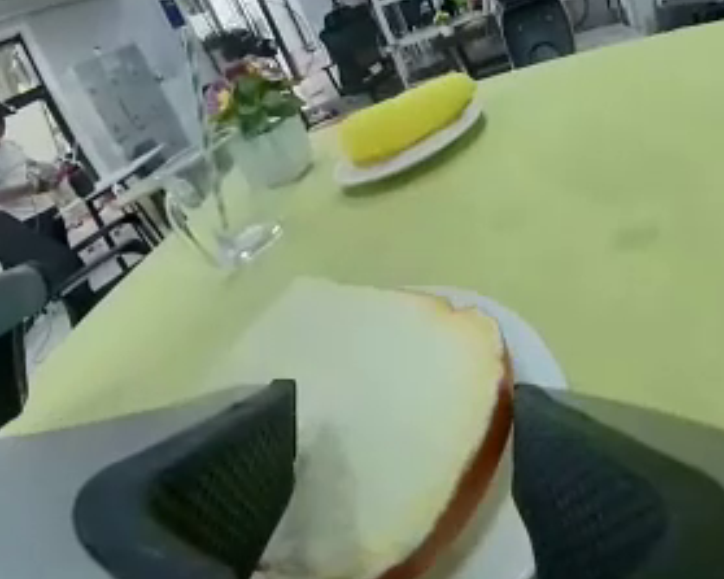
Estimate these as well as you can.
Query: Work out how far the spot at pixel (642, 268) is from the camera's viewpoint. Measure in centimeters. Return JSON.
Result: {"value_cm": 16.5}
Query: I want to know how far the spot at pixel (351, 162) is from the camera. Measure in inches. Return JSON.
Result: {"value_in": 15.0}
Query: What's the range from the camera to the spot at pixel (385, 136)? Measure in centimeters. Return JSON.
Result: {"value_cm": 34.8}
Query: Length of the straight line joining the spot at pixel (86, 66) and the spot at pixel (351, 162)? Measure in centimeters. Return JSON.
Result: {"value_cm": 446.9}
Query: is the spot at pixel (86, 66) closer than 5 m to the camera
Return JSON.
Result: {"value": true}
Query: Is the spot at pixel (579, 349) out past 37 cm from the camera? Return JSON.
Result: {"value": false}
